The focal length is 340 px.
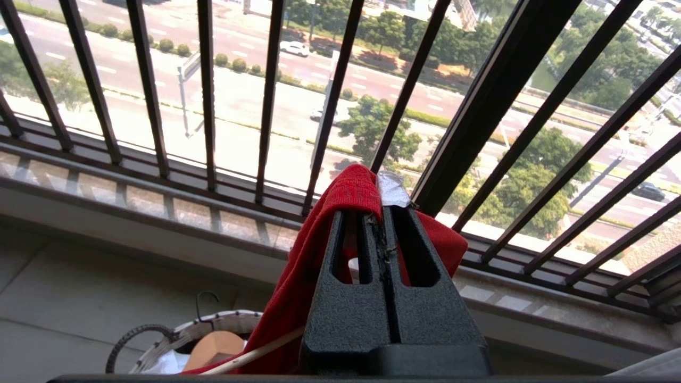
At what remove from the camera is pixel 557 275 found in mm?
943
